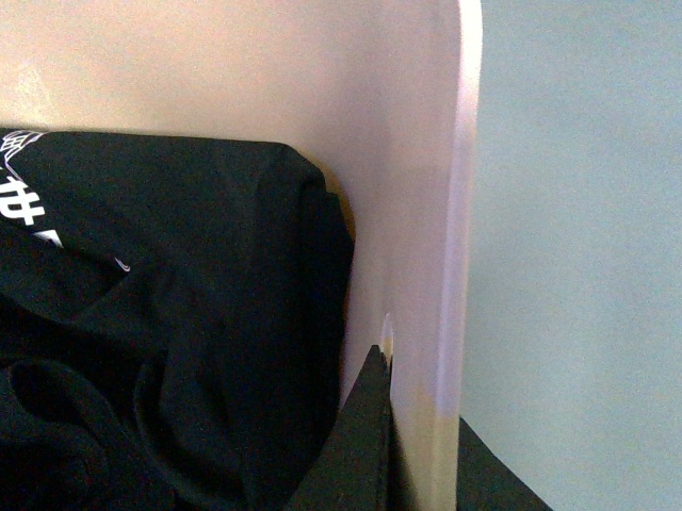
**Question:** Let me check the distance from pixel (407,440) to pixel (158,165). Report lengths in centimetres. Tell me briefly.
**Answer:** Somewhere around 19 cm.

**Question:** Let me check the distance from pixel (301,355) to pixel (114,218). Report lengths in centimetres. Tell me briefly.
**Answer:** Somewhere around 12 cm.

**Question:** Let me check the distance from pixel (375,423) to pixel (76,471). Report lengths in centimetres. Tell me briefly.
**Answer:** Somewhere around 20 cm.

**Question:** Where along the depth axis is pixel (76,471), counting from the camera? Report lengths in centimetres. Tell me briefly.
**Answer:** The depth is 20 cm.

**Question:** Say whether pixel (158,165) is located less than 10 cm from the camera that shot this. (Y/N)
**Answer:** N

**Question:** Depth of pixel (375,423) from the viewer? Report lengths in centimetres. Tell me briefly.
**Answer:** That's 7 cm.

**Question:** closer to camera: pixel (377,427) or pixel (114,218)? Tell me briefly.
**Answer:** Pixel (377,427) is nearer the lens.

**Question:** Depth check: which is nearer the camera, pixel (407,440) or pixel (301,355)? Tell me briefly.
**Answer:** Pixel (407,440) is the nearer one.

